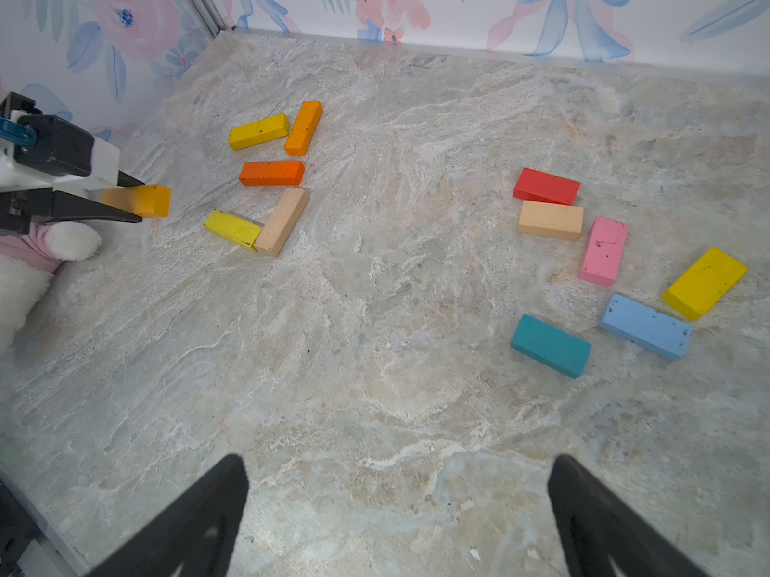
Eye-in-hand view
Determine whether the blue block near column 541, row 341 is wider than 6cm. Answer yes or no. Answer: No.
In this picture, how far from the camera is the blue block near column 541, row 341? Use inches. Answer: 11.3in.
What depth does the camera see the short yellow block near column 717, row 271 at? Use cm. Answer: 28.1cm.
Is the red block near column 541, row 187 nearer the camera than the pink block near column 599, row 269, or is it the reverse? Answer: The pink block.
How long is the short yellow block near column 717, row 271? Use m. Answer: 0.065m.
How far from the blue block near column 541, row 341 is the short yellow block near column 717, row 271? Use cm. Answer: 16.2cm.
